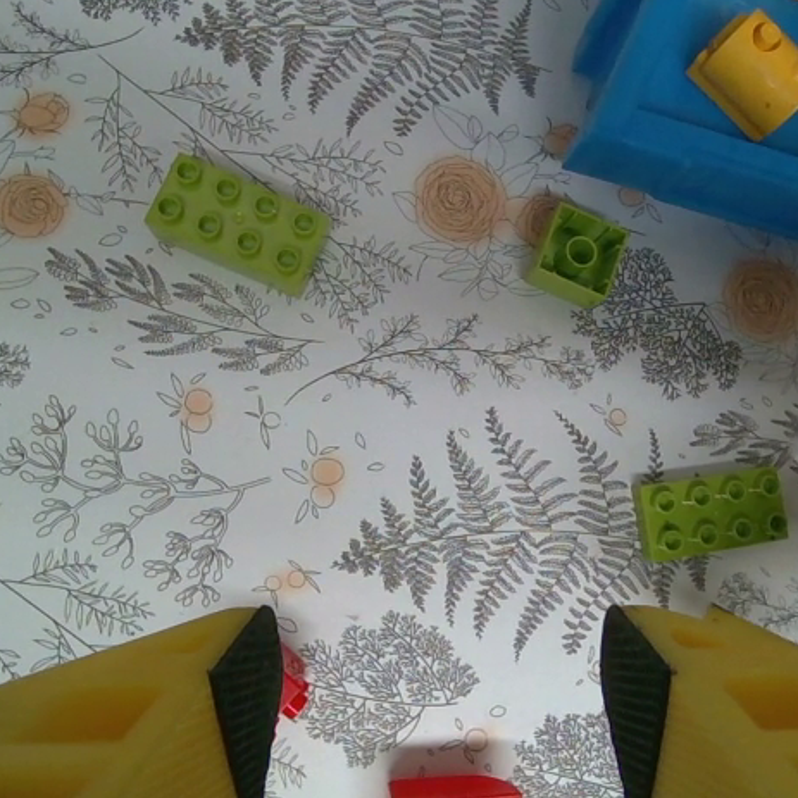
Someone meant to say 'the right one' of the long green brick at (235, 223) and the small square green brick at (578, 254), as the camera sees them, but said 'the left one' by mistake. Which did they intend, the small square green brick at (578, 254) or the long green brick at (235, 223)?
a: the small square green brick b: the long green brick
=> a
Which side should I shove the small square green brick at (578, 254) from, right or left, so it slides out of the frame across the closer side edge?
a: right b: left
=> b
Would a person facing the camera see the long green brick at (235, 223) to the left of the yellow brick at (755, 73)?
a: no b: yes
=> a
